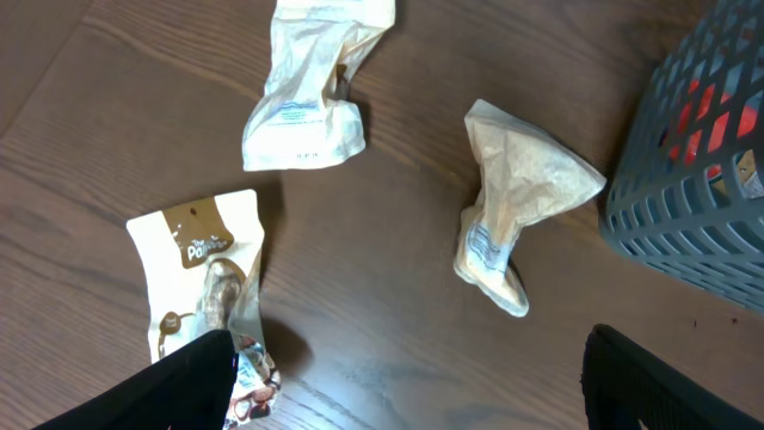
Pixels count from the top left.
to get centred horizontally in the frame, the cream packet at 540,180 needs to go left.
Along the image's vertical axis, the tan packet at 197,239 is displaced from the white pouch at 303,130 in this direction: down.
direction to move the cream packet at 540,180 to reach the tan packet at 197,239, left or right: left
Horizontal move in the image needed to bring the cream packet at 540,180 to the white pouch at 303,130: left.
